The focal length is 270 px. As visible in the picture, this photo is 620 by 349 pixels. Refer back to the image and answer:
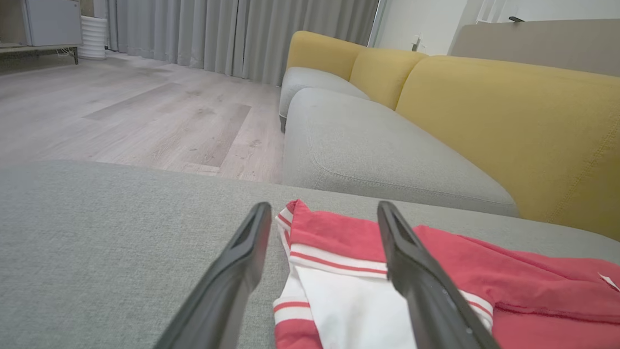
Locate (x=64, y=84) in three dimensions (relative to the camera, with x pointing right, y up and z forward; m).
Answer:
(-1.536, 0.563, 1.723)

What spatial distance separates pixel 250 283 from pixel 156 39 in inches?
152.10

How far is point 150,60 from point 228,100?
1.533 m

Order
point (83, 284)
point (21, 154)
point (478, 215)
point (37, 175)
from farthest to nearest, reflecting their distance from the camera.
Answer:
point (21, 154)
point (478, 215)
point (37, 175)
point (83, 284)

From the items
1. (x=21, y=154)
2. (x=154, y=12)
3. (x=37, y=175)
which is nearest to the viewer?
(x=37, y=175)

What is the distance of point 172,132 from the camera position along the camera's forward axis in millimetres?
1407

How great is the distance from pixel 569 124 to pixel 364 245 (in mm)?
713

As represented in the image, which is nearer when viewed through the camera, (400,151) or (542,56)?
(400,151)

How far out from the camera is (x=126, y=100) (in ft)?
5.654

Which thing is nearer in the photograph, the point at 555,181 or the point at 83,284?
the point at 83,284

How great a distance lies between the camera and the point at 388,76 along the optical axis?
67.42 inches

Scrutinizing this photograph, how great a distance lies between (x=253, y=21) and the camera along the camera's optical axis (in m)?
3.178

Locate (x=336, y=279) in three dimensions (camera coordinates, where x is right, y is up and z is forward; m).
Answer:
(0.019, -0.078, 0.196)

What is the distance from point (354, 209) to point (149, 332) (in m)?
0.250

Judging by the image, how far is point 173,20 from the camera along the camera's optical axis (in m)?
3.102

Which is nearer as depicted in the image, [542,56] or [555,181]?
[555,181]

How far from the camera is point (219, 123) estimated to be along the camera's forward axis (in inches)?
66.78

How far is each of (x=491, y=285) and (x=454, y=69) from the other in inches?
45.55

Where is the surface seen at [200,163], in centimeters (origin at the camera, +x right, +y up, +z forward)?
(-46.7, 4.5, 117.9)

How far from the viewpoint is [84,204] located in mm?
257

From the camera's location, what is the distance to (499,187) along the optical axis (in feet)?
2.215

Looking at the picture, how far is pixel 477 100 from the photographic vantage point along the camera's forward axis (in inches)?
36.77

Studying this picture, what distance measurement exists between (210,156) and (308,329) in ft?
3.950
